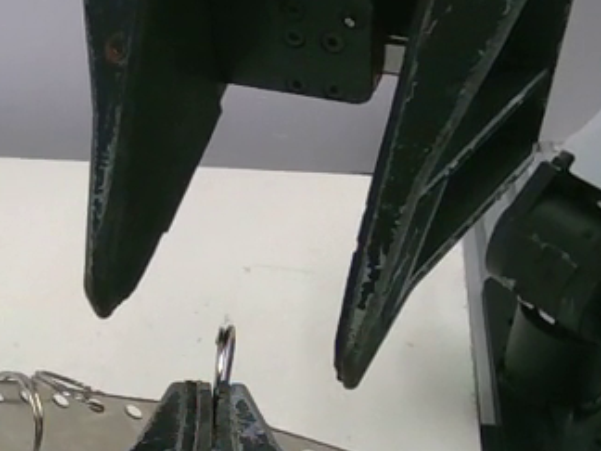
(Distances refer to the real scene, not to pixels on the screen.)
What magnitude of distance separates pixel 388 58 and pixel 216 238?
44.0 centimetres

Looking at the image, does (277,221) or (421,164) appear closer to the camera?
(421,164)

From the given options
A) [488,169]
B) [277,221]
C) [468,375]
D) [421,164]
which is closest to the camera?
[421,164]

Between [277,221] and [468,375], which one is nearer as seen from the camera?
[468,375]

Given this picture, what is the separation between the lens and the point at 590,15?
0.69 metres

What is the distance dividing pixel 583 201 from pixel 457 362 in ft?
0.49

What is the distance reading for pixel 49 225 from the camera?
0.64m

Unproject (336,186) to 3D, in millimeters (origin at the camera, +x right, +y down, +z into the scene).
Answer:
(28, -32, 689)

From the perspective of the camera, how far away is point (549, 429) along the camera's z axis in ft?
1.55

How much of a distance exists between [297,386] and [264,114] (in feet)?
1.05

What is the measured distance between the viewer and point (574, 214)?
0.43 metres

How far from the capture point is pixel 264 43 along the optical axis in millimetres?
200

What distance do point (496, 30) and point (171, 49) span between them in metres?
0.07

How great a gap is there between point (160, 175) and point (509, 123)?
8.1cm

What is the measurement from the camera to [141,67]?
173 mm

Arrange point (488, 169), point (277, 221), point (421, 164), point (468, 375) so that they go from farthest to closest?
point (277, 221), point (468, 375), point (488, 169), point (421, 164)

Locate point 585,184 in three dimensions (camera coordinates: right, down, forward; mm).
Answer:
(143, -20, 427)

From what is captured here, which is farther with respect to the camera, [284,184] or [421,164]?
[284,184]

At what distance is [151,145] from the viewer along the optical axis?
0.604ft

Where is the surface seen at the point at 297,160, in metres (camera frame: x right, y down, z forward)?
(-0.005, -0.060, 0.772)

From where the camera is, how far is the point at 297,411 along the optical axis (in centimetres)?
49.0

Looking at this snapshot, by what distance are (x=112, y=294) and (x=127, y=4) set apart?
0.06 meters

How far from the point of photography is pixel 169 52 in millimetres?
182
